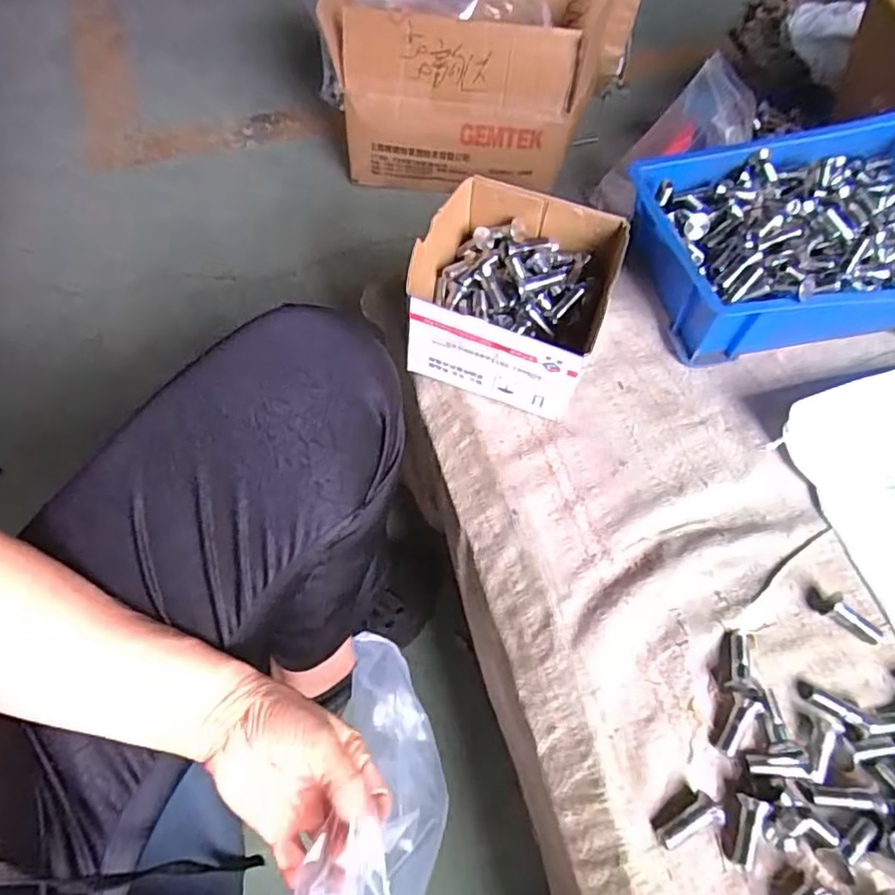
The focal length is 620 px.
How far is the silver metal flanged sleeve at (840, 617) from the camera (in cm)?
40.9
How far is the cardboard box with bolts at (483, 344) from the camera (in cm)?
48.8
